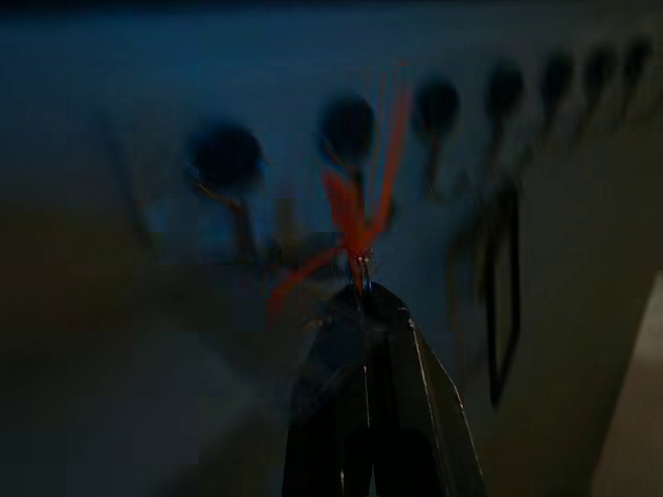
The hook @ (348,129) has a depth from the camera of 12 cm.
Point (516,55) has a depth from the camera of 15 cm.
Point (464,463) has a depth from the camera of 6 cm.
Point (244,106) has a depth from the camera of 10 cm.
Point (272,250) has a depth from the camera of 11 cm.
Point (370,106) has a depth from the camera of 12 cm.
